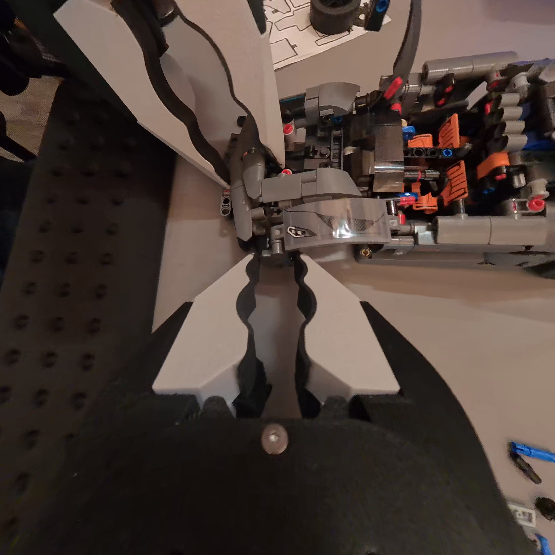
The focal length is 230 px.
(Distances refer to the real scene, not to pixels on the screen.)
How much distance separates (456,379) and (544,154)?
0.132 m

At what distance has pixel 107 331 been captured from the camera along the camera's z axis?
0.146 meters

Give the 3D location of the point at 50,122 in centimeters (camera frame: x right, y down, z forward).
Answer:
(-17.3, -11.9, 17.8)

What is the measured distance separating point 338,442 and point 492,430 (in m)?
0.161

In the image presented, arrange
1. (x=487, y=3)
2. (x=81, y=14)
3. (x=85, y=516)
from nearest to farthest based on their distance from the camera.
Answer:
(x=85, y=516) < (x=81, y=14) < (x=487, y=3)

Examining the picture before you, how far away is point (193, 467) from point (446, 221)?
5.63 inches

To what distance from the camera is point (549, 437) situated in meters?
0.139

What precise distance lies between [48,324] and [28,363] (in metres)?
0.025

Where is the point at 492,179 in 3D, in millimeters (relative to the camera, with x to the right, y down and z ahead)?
(113, -51, 122)

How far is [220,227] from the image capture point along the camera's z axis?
0.177 m

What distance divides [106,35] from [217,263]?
120 millimetres

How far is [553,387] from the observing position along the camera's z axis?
0.473ft

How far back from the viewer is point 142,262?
6.31 inches

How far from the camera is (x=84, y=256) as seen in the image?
0.155 m

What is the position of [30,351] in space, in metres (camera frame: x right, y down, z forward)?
(-0.153, 0.046, 0.144)

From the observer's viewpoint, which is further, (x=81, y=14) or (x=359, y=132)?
(x=359, y=132)

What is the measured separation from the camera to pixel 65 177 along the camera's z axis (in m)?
0.167

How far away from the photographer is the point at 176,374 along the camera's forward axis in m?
0.066

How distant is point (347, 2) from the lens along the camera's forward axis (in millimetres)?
196

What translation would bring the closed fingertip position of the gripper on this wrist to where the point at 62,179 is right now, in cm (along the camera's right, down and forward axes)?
(-15.5, -5.6, 1.5)

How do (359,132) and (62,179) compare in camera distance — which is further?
(62,179)

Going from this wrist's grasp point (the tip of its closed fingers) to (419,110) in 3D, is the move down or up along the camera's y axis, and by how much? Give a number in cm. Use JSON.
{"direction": "up", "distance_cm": 9.5}

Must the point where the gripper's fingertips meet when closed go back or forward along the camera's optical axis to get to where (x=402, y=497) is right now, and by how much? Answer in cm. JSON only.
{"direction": "back", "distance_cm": 11.1}

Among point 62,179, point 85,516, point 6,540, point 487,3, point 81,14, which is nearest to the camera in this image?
point 85,516

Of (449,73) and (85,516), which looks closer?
(85,516)

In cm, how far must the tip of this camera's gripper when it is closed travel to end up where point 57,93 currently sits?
22.0

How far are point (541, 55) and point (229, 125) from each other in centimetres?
26.4
